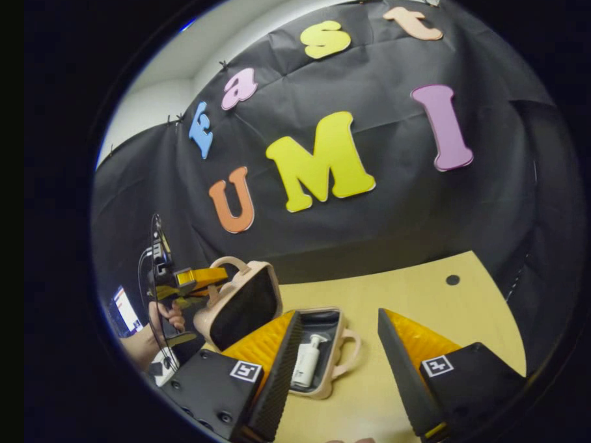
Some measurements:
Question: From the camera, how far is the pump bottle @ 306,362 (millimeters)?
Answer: The depth is 437 millimeters.

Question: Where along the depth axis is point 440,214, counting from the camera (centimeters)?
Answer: 60.5 centimeters from the camera.

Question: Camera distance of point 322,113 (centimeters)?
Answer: The camera is 64.8 centimeters from point 322,113.

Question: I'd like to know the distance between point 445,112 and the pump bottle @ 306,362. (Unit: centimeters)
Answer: Around 92.4 centimeters, point to point.

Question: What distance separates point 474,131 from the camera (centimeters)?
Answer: 45.4 centimeters or so.

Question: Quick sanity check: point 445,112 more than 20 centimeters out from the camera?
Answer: Yes

